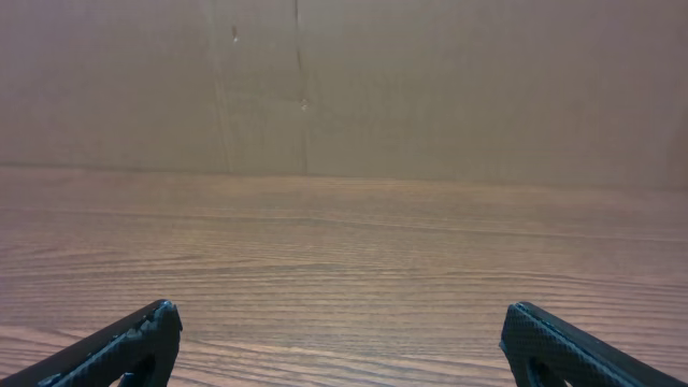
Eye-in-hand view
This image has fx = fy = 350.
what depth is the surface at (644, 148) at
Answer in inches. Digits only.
22.4
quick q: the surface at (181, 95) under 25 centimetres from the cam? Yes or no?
No
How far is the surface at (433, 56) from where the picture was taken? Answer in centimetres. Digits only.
53.7
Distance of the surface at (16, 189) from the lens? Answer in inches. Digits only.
23.3
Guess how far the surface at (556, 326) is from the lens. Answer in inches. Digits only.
3.0
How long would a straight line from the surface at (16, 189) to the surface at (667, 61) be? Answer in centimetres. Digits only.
105.9
